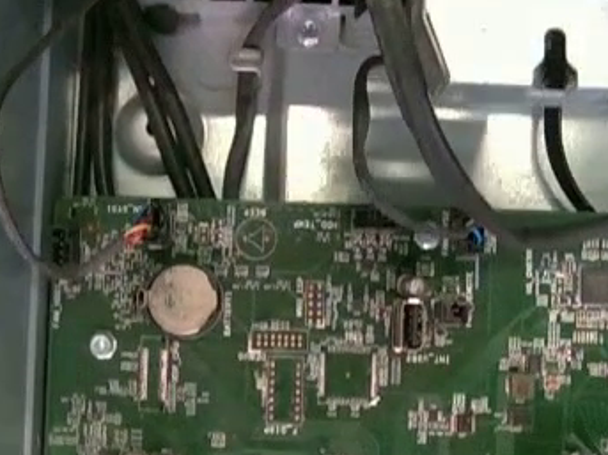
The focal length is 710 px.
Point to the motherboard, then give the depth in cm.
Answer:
(319, 362), 20.4 cm

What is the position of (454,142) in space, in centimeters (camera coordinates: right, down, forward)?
(4.8, -2.7, 22.8)

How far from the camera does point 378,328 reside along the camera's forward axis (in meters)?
0.206

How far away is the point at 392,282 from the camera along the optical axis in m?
0.207

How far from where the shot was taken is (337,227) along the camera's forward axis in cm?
21.0

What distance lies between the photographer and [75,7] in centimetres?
19.4

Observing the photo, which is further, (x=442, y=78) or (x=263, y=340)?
(x=263, y=340)

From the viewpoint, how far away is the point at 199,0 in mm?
224

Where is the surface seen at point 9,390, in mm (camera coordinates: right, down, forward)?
(-79, 44, 184)

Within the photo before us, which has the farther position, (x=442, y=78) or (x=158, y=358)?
(x=158, y=358)

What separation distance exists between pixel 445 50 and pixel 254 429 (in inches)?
4.77

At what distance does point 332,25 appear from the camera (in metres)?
0.229

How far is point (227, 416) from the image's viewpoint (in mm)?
201

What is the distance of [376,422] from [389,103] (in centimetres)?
10.0

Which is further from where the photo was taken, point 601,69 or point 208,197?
point 208,197

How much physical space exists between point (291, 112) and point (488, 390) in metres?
0.105

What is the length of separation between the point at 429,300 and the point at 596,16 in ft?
0.317

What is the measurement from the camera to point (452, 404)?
20.3 cm
